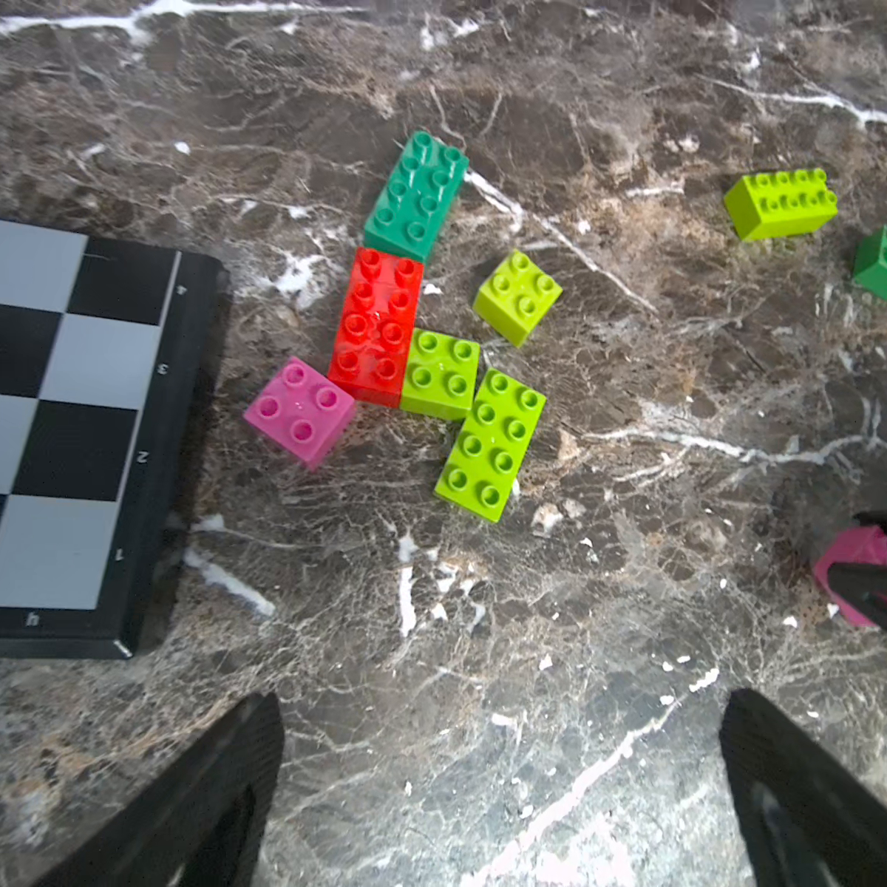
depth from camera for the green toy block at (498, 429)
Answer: 234 millimetres
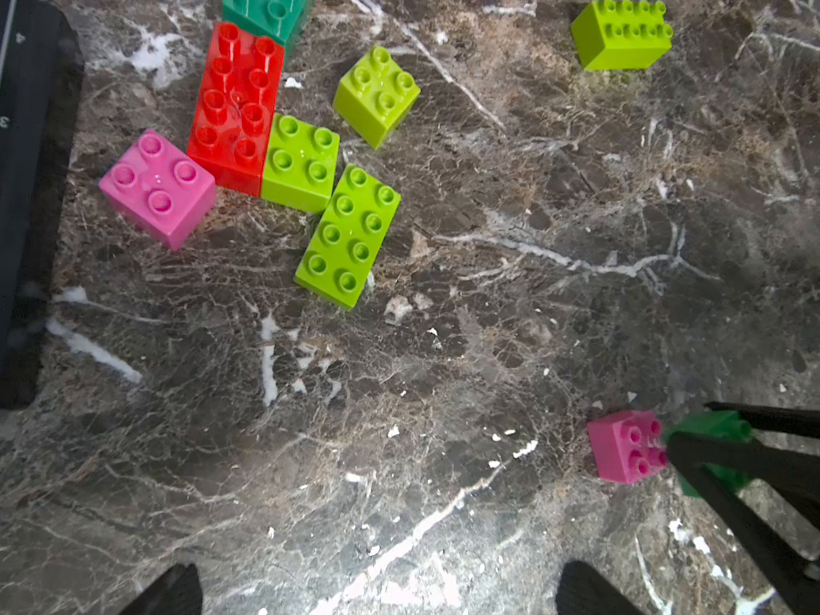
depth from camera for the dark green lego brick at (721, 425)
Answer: 195 millimetres
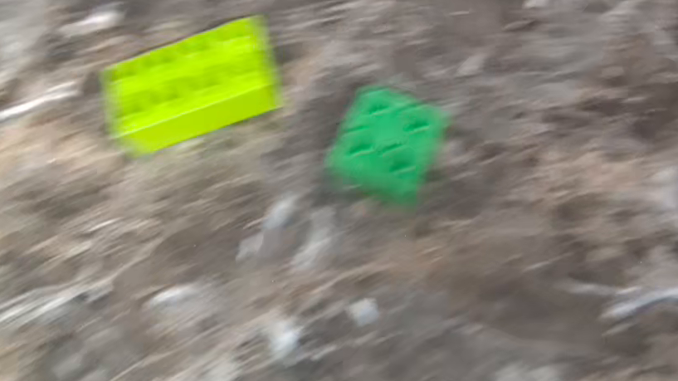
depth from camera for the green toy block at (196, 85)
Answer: 225 millimetres
